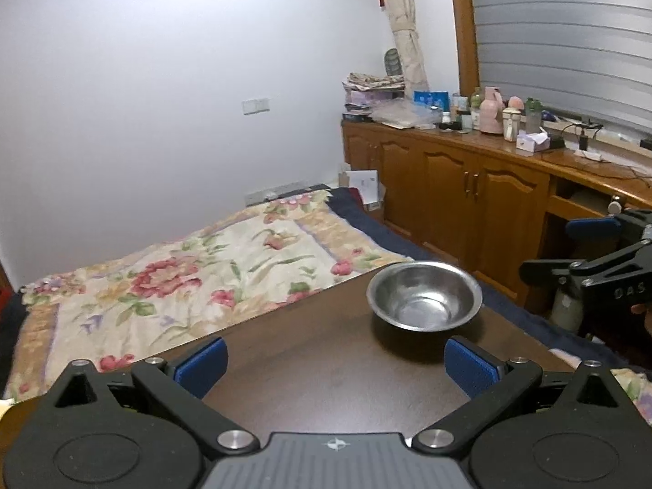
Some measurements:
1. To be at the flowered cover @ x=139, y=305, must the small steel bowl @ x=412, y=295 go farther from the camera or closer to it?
farther
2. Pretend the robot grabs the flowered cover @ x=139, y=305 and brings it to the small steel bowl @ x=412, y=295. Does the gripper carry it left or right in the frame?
right
